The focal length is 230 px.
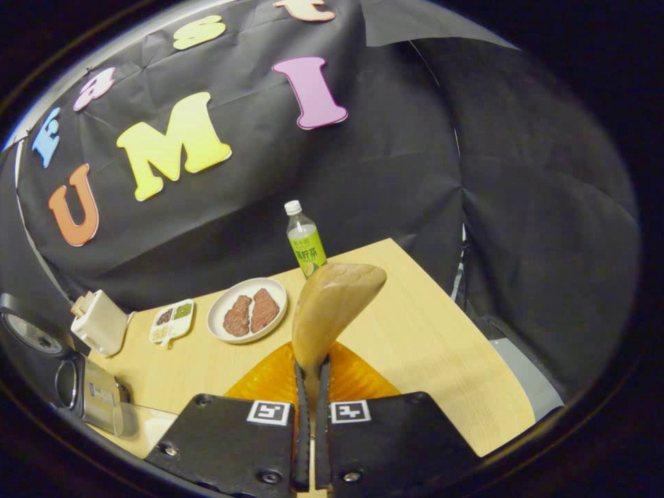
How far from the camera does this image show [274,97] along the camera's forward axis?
493 mm

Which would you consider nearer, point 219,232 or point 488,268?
point 219,232

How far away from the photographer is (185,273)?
0.630 metres

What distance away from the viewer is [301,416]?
60mm

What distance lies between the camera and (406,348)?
300 mm

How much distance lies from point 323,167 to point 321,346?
0.621 m

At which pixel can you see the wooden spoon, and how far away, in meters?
[333, 311], 0.089 meters

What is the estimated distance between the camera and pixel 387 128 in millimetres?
597

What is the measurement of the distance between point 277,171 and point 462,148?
63.7cm

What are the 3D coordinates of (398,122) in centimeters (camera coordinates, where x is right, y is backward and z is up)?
(22.9, -58.7, 46.3)

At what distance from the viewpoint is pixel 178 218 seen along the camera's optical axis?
55.9 cm

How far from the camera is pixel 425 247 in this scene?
0.818 m

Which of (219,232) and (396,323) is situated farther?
(219,232)

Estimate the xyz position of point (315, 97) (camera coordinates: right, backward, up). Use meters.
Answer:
(-0.034, -0.519, 0.515)

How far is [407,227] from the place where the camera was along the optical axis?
30.14 inches

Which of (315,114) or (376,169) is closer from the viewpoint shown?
(315,114)

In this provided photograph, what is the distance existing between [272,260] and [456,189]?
726 millimetres

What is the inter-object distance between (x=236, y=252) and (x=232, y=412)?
668 millimetres
